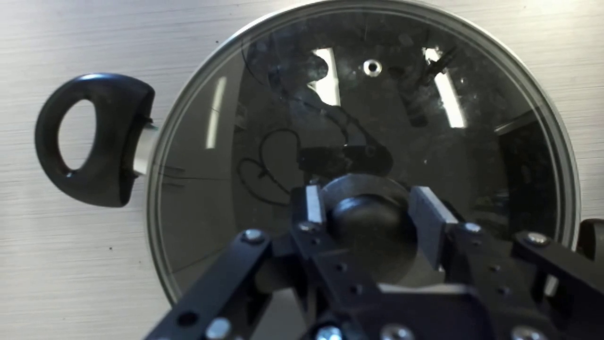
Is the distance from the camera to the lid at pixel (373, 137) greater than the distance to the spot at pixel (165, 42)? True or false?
false
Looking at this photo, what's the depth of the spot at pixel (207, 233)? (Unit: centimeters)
roughly 21.3 centimeters
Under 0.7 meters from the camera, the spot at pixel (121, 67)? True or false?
true
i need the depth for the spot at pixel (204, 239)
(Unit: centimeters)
roughly 21.3 centimeters
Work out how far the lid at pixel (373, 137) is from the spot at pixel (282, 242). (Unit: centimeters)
roughly 9.8 centimeters
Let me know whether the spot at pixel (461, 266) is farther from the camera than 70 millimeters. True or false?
true
